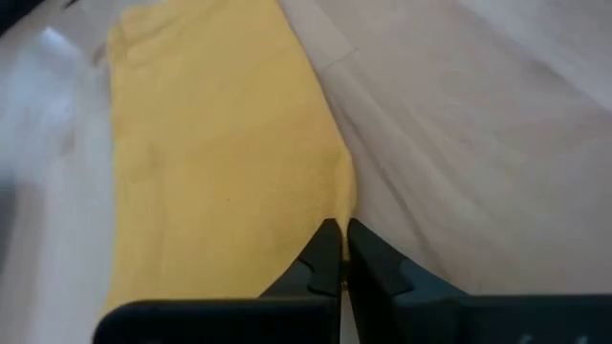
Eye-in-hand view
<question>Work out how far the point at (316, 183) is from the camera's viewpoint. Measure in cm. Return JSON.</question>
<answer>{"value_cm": 11.5}</answer>
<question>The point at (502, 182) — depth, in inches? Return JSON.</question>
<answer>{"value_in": 3.7}</answer>
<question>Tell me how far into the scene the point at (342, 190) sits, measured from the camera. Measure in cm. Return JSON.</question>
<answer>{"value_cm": 11.0}</answer>
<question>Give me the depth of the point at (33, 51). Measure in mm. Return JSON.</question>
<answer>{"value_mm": 281}</answer>
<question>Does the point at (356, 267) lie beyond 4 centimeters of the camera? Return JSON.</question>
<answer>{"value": true}</answer>
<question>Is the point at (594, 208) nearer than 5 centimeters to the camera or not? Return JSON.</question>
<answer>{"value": false}</answer>
